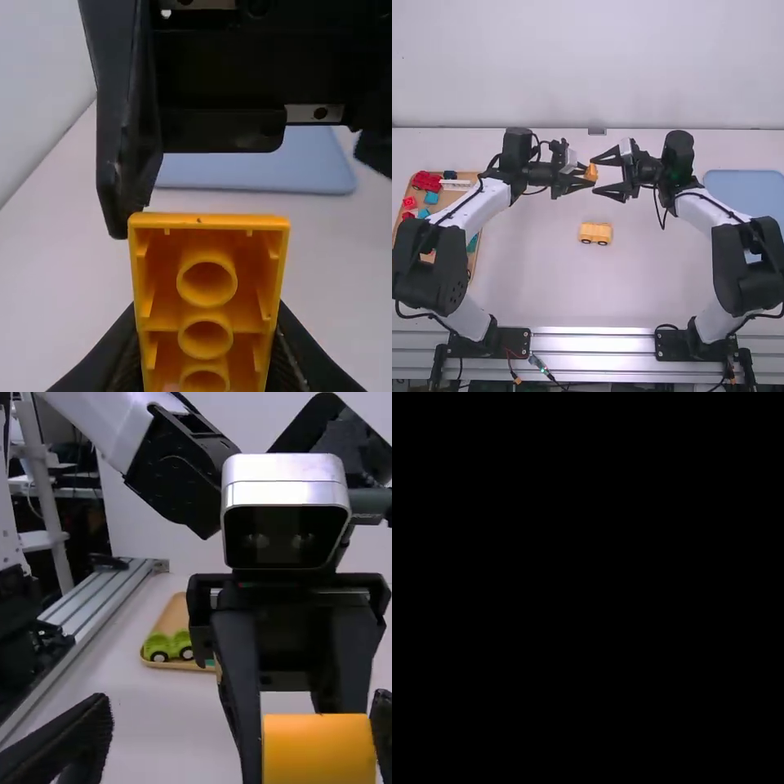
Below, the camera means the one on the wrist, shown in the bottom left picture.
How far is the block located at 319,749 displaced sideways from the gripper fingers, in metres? 0.021 m right
